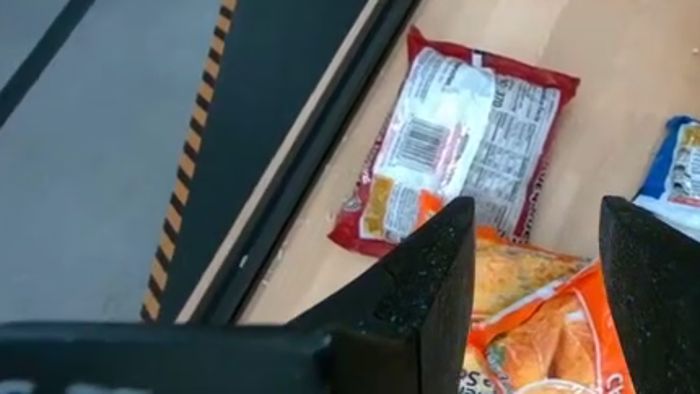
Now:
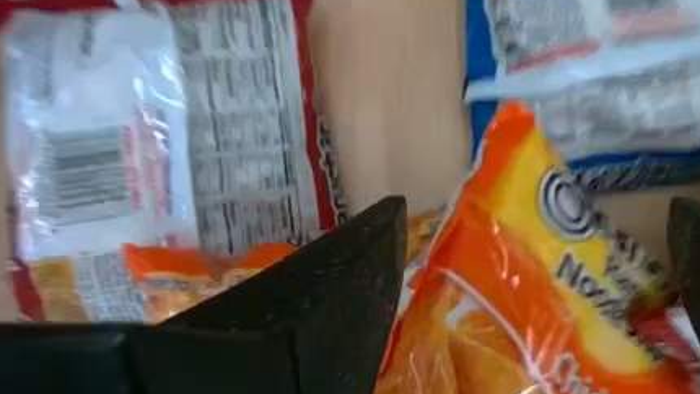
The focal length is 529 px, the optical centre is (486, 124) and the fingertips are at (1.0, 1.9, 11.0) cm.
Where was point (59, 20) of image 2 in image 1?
[443, 60]
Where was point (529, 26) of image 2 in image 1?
[696, 178]
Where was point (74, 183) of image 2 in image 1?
[411, 145]
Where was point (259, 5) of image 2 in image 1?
[541, 93]
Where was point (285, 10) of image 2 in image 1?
[554, 102]
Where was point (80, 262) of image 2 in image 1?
[396, 186]
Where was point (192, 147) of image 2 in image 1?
[475, 156]
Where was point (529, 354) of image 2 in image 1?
[599, 361]
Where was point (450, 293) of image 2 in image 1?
[573, 304]
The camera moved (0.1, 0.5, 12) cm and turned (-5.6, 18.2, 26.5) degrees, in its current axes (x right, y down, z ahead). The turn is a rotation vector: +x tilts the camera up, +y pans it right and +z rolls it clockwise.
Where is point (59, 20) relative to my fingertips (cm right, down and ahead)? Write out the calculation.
Match in image 1: (443, 60)
Lens distortion: small
With the camera's turn undone = (443, 60) rotated by (5.6, -18.2, -26.5) degrees = (227, 70)
Shift in x = 227 - 59 = 168 px
Pixels from centre = 227 - 486 = -259 px
Depth = (focal length * move right - pixels from centre * move ahead) / shift = (529 * 0.1 - (-259) * 12) / 168 = (52.9 - (-3108)) / 168 = 3160.9 / 168 = 18.8 cm
Right of the camera ~ -15.4 cm
Down from the camera ~ -3.8 cm
From the fingertips = (right, down, depth) - fingertips = (-15.4, -3.8, 18.8) - (1.0, 1.9, 11.0) = (-16.4, -5.7, 7.8) cm
Between the fingers? no
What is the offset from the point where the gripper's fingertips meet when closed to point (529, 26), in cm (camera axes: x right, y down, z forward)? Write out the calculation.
Match in image 1: (696, 178)
Lens distortion: small
With the camera's turn undone = (696, 178) rotated by (5.6, -18.2, -26.5) degrees = (514, 70)
Shift in y = 70 - 26 = 44 px
Pixels from centre = 70 - 124 = -54 px
Depth = (focal length * move down - pixels from centre * move ahead) / shift = (529 * 0.5 - (-54) * 12) / 44 = (264.5 - (-648)) / 44 = 912.5 / 44 = 20.7 cm
Right of the camera = (x - centre x) * depth / focal length = (529 - 486) * 20.7 / 529 = 1.7 cm
Down from the camera = (y - centre y) * depth / focal length = (26 - 124) * 20.7 / 529 = -3.8 cm
From the fingertips = (right, down, depth) - fingertips = (1.7, -3.8, 20.7) - (1.0, 1.9, 11.0) = (0.7, -5.7, 9.7) cm
Between the fingers? no
